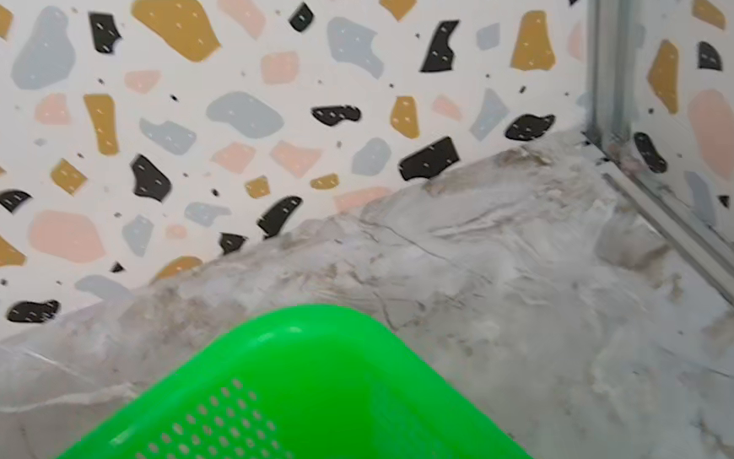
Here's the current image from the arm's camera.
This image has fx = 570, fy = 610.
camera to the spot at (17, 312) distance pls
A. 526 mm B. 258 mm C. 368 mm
A. 526 mm

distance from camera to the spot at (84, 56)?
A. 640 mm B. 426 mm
B. 426 mm

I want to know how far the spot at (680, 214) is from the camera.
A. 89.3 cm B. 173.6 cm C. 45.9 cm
C. 45.9 cm

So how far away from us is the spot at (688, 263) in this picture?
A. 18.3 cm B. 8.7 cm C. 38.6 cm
C. 38.6 cm

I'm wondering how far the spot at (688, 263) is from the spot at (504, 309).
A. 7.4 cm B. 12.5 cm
B. 12.5 cm

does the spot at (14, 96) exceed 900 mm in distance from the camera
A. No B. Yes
A. No

